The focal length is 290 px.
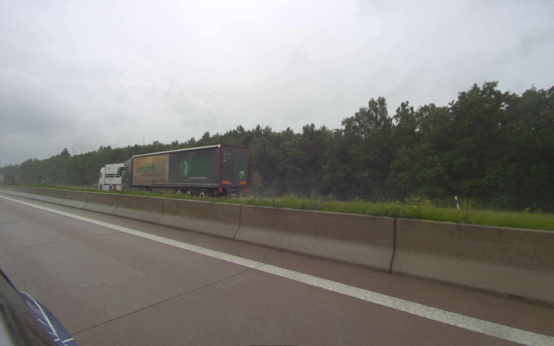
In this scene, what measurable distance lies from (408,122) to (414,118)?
143 centimetres

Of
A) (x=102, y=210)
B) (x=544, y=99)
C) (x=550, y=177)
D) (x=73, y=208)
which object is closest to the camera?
(x=102, y=210)

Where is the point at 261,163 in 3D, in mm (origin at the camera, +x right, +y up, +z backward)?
(-774, 597, -19788)

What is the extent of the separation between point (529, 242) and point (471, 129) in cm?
4217

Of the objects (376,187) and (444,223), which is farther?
(376,187)

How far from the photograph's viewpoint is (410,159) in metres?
47.6

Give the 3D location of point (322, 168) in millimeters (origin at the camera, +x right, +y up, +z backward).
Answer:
(8961, 567, -51548)

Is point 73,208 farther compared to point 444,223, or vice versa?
point 73,208

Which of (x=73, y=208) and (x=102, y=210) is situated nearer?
(x=102, y=210)

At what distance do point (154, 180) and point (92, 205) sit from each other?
495 inches

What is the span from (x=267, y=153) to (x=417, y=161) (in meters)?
31.7

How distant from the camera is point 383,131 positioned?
55.5m

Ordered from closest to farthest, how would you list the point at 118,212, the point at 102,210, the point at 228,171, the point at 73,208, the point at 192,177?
1. the point at 118,212
2. the point at 102,210
3. the point at 73,208
4. the point at 228,171
5. the point at 192,177

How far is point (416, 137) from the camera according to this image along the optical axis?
165 feet

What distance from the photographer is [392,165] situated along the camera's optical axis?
5654 centimetres

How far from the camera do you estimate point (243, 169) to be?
18.3 metres

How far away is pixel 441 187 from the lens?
40.0m

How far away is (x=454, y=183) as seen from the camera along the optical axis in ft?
130

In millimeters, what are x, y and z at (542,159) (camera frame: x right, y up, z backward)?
(31094, 1462, -33148)

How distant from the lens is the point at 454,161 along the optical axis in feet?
130

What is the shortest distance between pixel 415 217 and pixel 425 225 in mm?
195

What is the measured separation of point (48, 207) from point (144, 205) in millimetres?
9426

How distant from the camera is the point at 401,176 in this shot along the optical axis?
155ft
